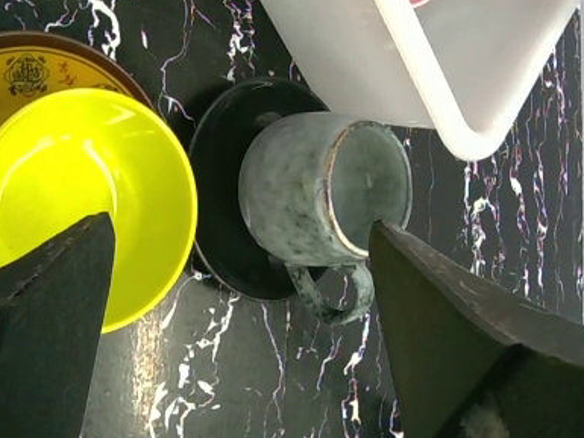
Given the fingertips' 60 centimeters straight-line range, does the glossy black round saucer at [258, 102] lie out of range?
A. No
B. Yes
A.

For a robot that picked up the glossy black round saucer at [258, 102], which way would it carry it to reach the small yellow bowl at [84, 152], left or right in the frame?
A. left
B. right
A.

